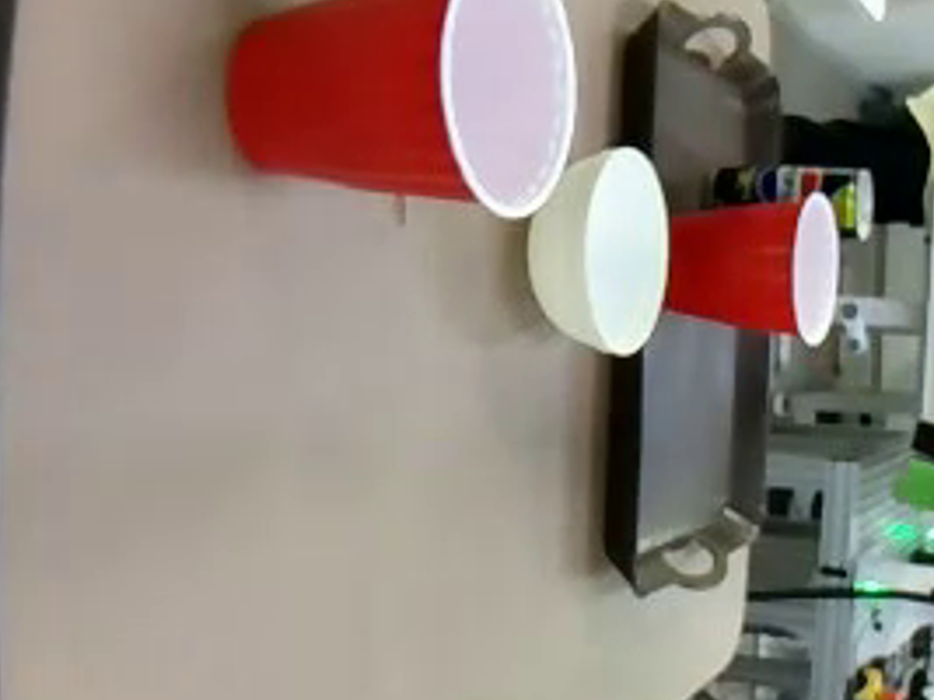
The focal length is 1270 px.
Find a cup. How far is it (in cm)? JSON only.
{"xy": [421, 82], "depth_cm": 40.0}
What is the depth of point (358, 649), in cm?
56.9
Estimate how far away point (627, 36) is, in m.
0.79
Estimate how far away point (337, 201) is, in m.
0.53
